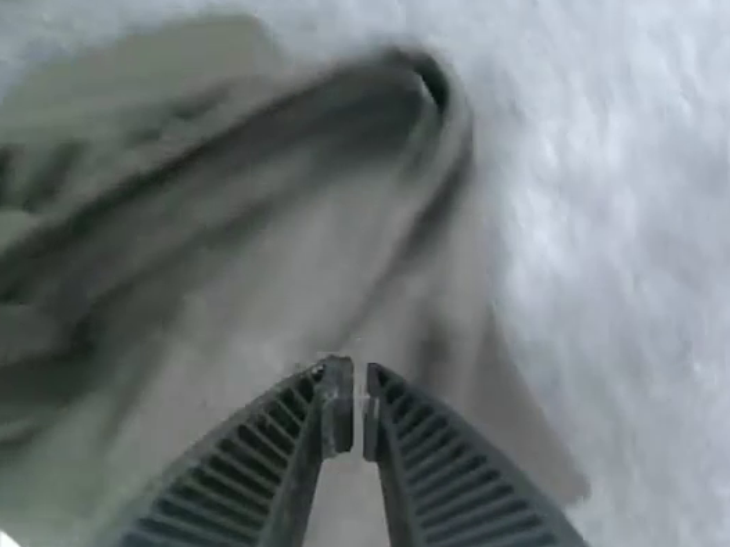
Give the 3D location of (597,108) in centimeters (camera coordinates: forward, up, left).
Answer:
(18.1, 4.9, -6.9)

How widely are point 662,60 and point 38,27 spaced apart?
0.567 ft

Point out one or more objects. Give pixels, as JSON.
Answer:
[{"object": "dark olive shirt", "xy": [219, 219]}]

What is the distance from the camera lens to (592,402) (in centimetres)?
19.6

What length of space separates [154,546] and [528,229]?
0.452 feet

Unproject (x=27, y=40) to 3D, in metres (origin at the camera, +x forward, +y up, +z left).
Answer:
(0.167, 0.060, 0.088)

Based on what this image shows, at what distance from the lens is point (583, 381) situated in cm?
19.5

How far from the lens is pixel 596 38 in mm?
178

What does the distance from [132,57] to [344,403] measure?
105 mm

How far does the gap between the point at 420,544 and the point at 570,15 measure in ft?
0.50

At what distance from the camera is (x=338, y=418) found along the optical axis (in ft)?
0.40

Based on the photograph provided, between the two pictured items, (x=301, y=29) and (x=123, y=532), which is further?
(x=301, y=29)

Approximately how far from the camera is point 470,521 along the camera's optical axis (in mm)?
87

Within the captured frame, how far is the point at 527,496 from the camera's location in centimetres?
9.0

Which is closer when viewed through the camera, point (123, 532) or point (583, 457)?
point (123, 532)

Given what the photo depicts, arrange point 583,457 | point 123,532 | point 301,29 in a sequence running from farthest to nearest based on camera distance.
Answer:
point 583,457
point 301,29
point 123,532

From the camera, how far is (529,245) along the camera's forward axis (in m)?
0.19

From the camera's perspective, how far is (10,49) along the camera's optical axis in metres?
0.17
